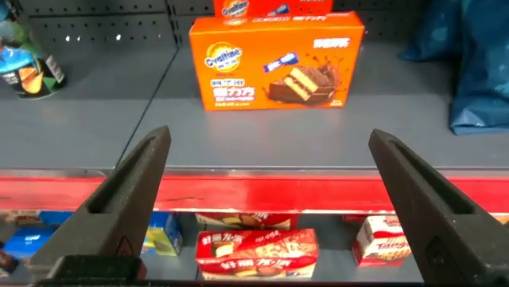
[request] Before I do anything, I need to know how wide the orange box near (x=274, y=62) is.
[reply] Approx. 3.9 inches.
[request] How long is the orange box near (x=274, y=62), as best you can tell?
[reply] Approx. 6.5 inches.
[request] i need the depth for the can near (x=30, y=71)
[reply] Approx. 12.6 inches.
